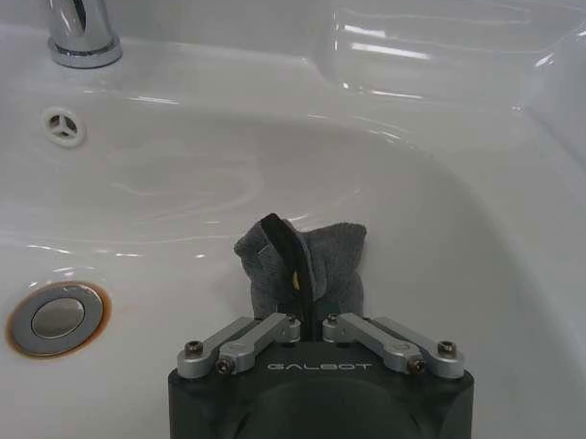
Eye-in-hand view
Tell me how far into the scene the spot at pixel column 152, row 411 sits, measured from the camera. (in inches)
9.1
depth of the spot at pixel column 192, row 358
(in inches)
4.5
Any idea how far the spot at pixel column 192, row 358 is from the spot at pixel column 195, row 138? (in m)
0.193
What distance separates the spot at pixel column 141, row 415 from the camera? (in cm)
22.8
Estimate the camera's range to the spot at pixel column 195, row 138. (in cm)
27.3
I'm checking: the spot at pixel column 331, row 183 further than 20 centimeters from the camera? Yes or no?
Yes
